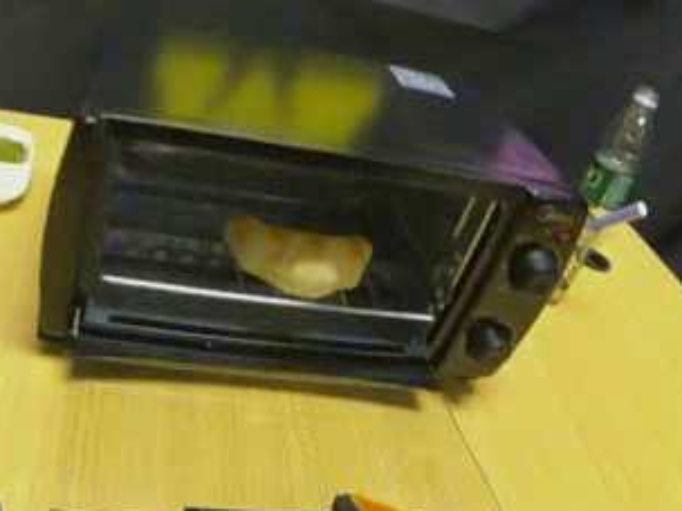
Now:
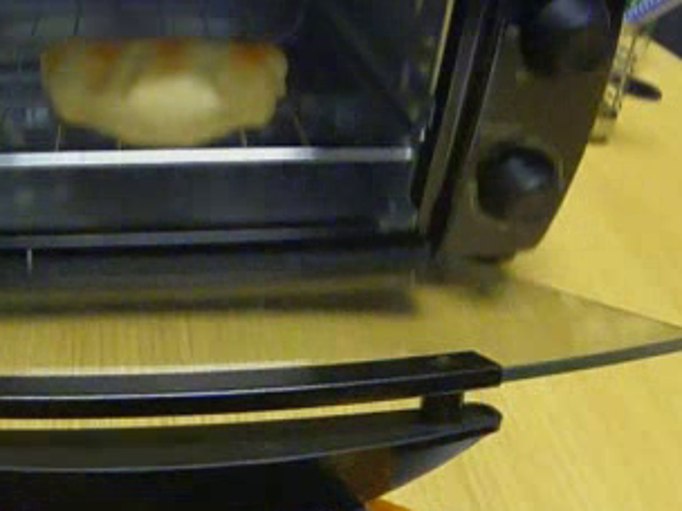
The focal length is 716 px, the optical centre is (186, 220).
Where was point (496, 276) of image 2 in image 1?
[465, 389]
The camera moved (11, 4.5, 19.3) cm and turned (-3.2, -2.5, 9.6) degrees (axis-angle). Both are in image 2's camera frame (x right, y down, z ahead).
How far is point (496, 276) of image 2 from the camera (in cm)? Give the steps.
In image 1: (465, 389)
Lens distortion: too large to triangulate
Estimated depth ~ 29.7 cm
